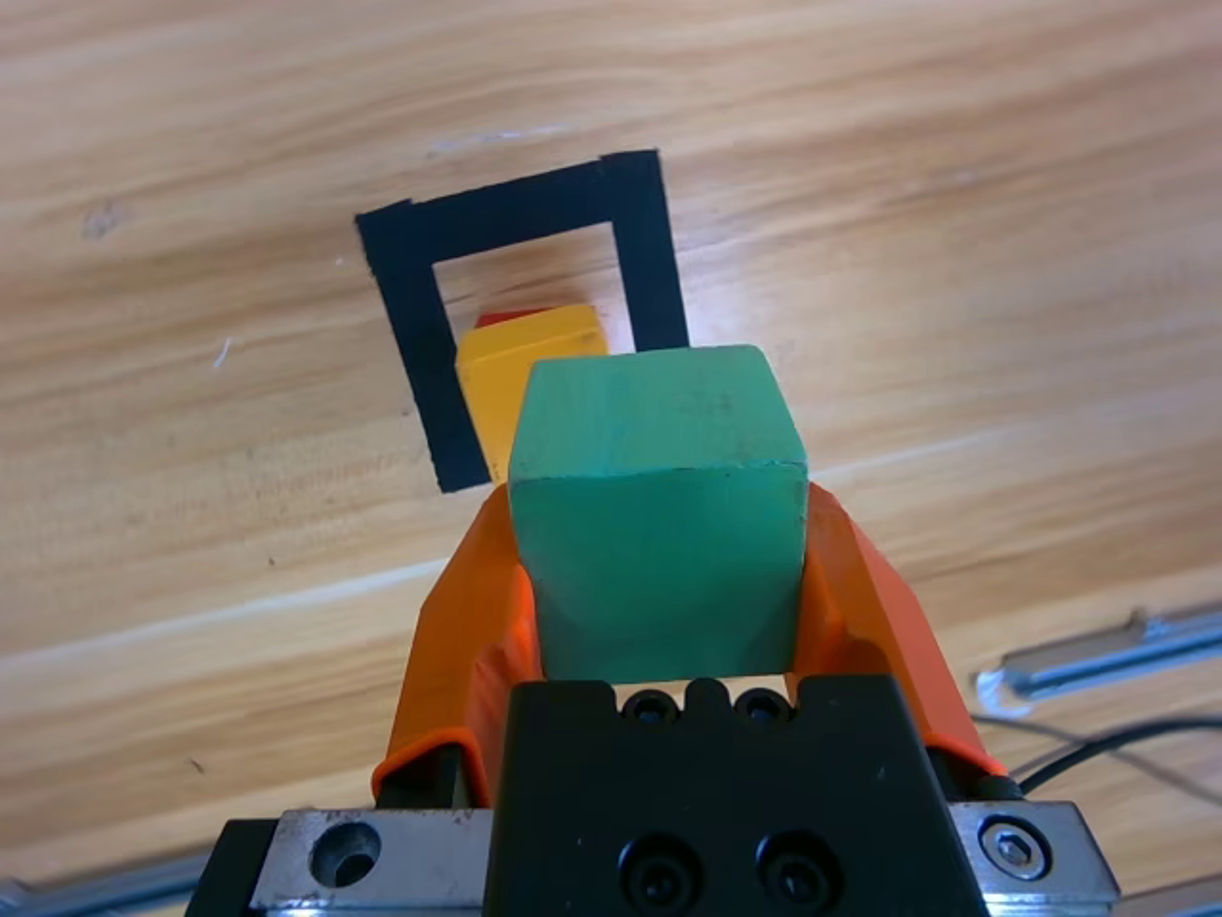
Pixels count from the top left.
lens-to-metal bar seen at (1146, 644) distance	14 inches.
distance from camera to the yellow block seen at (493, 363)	8 inches.
